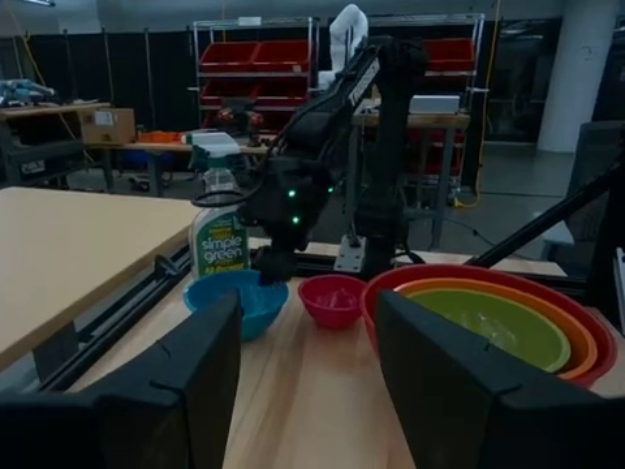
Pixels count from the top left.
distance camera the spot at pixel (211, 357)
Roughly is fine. 7 centimeters.
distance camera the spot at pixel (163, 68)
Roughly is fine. 373 centimeters.
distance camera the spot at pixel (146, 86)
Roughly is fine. 379 centimeters.
